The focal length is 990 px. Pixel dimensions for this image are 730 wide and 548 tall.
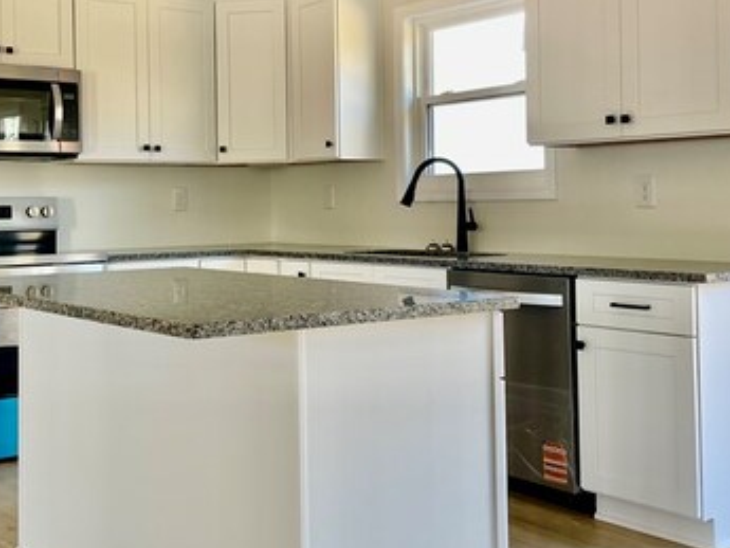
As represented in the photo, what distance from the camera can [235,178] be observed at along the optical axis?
214 inches

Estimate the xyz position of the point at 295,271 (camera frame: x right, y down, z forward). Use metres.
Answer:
(-0.32, -0.01, 4.47)

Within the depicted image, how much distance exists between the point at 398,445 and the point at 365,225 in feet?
9.65

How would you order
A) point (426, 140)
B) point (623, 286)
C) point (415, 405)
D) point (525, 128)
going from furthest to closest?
point (426, 140), point (525, 128), point (623, 286), point (415, 405)

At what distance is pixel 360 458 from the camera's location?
2.05m

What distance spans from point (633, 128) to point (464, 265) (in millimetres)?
753

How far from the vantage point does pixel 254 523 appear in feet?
6.73

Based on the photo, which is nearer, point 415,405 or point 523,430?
point 415,405

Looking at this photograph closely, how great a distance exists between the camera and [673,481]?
10.3ft

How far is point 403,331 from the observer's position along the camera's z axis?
2119 mm

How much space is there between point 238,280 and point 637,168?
1817mm

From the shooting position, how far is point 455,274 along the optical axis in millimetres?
3720

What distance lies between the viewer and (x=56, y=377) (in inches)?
108

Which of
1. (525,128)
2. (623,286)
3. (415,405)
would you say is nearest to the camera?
(415,405)

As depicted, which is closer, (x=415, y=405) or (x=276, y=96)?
(x=415, y=405)

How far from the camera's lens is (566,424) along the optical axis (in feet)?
11.3

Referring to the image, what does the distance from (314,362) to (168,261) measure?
8.84 ft

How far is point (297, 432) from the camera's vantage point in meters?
1.94

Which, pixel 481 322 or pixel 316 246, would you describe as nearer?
pixel 481 322

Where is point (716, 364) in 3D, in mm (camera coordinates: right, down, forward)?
(1047, 267, 3124)

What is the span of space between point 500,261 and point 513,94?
1021 millimetres

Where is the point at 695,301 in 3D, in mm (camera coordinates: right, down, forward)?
(970, 76, 3060)

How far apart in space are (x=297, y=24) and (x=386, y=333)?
3.05 m
